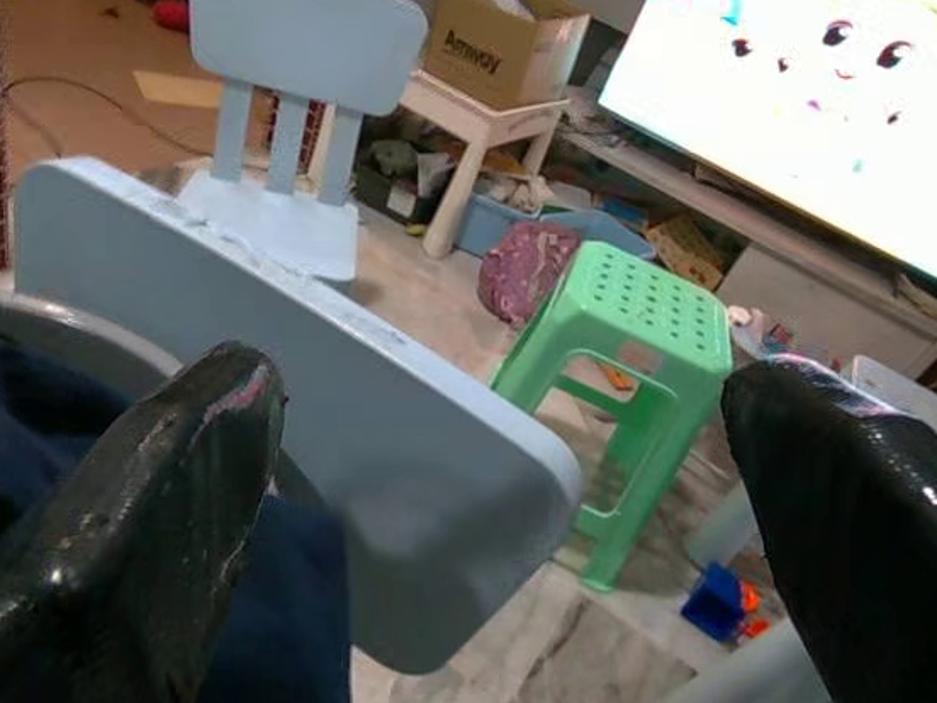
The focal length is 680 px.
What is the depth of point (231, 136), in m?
1.020
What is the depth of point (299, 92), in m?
1.005
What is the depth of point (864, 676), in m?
0.071
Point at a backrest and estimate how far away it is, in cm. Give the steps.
Pixel: (299, 29)
Endpoints: (192, 52), (394, 106)
Size in the image = sqrt((394 - 192)**2 + (106 - 52)**2) = 209 px
True size ~ 29.6 cm
Distance from the camera = focal length * true size / size in the image = 680 * 29.6 / 209 = 96.3 cm
